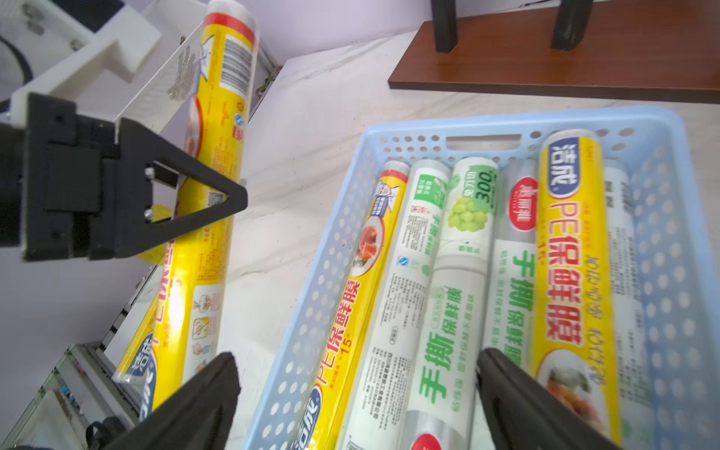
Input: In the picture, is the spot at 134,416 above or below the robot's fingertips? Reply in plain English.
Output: The spot at 134,416 appears below the robot's fingertips in the picture.
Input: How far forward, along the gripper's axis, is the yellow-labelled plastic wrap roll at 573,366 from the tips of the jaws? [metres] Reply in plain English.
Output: Only counting the approach direction, the yellow-labelled plastic wrap roll at 573,366 is forward of the fingertip plane by 0.030 metres.
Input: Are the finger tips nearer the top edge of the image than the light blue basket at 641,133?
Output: No.
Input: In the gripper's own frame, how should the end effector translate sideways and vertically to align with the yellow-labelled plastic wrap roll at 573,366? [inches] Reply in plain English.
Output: Aligning the claw with the yellow-labelled plastic wrap roll at 573,366 in the gripper's frame takes 4.8 inches to the right and 1.7 inches down.
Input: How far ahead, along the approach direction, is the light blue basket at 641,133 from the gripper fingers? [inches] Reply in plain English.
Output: The approach depth from the fingertips to the light blue basket at 641,133 is about 5.6 inches.
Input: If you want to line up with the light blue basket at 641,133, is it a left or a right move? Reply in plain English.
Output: Relative to the gripper, the light blue basket at 641,133 is on the right.
